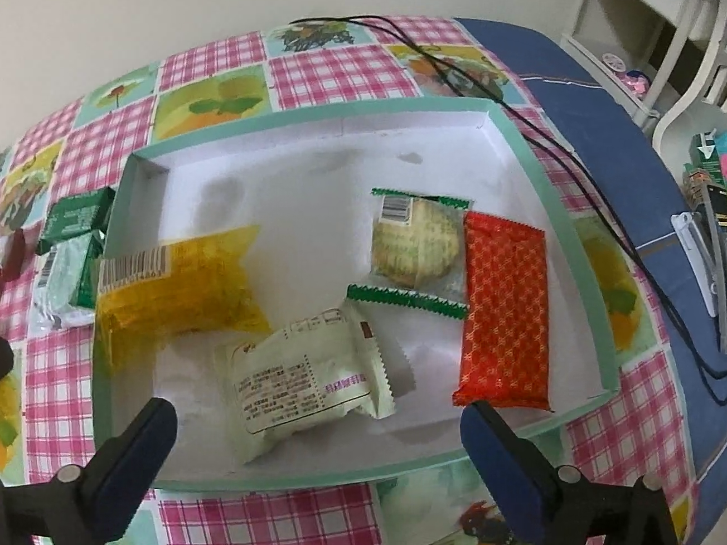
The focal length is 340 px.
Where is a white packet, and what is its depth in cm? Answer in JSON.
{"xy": [310, 370], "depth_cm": 16.0}
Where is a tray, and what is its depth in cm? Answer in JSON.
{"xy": [583, 264], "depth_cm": 16.0}
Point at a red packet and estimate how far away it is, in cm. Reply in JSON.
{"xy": [505, 309], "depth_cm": 16.9}
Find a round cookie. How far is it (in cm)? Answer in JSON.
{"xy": [416, 242], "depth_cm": 17.6}
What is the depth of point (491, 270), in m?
0.179
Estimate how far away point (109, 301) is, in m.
0.153
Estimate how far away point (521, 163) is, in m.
0.202
